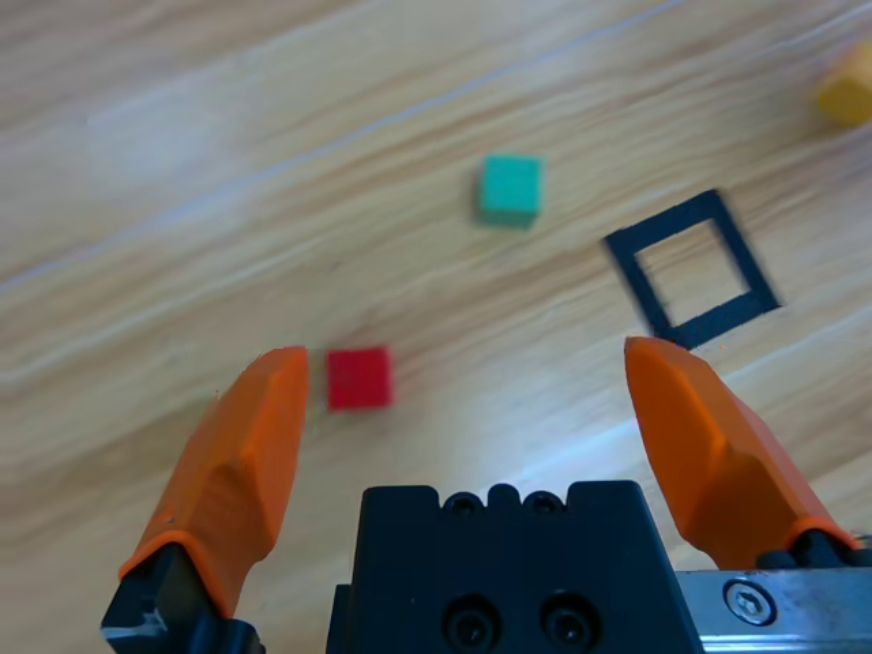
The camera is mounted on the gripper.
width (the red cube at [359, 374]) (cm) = 4
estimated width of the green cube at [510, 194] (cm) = 4
